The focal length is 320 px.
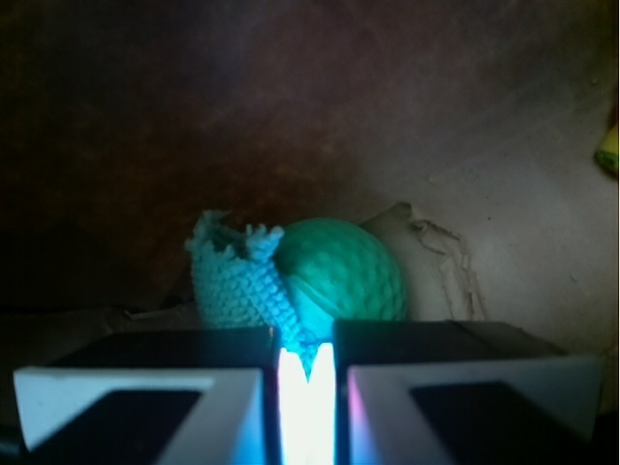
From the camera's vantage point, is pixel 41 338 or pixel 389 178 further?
pixel 389 178

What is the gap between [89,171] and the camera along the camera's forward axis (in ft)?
0.226

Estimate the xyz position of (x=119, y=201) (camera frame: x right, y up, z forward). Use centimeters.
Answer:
(-4.3, 0.8, 7.7)

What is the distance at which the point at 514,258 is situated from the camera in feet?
0.289

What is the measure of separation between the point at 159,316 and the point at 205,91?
0.254 ft

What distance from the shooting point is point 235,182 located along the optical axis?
0.093 meters

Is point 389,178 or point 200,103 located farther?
point 389,178

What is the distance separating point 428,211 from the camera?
0.325 feet

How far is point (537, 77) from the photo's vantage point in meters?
0.089

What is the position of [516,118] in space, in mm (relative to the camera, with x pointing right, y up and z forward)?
(68, 36, 93)

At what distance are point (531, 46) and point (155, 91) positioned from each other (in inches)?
4.00

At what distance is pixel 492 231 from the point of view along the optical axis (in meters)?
0.092

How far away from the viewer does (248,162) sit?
0.090 metres

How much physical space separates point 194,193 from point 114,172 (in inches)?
0.82

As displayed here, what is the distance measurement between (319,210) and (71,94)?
77mm

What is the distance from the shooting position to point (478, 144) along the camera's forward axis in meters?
0.097
